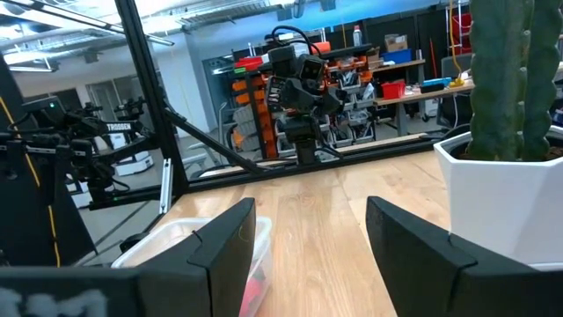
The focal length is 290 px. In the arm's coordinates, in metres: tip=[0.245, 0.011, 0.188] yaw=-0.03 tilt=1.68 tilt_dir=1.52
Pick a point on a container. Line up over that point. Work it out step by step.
Container: pixel (174, 232)
Spot straight below the gripper: below the picture
Error right in the picture ≈ -0.191 m
Error up in the picture ≈ 0.261 m
Picture right, in the arm's axes = (cos(yaw), sin(yaw)) = (cos(-0.03), sin(-0.03)) = (1.000, -0.030)
Picture up, in the arm's axes = (-sin(yaw), cos(yaw)) = (0.030, 1.000)
Move = error right · picture right + error up · picture up = -0.191 · (1.000, -0.030) + 0.261 · (0.030, 1.000) = (-0.183, 0.267) m
New position = tip + move = (0.245, 0.011) + (-0.183, 0.267) = (0.062, 0.278) m
Length of the move = √((-0.183)² + 0.267²) = 0.324 m
Lined up to begin with (within 0.02 m)? 0.324 ≥ 0.02, so no
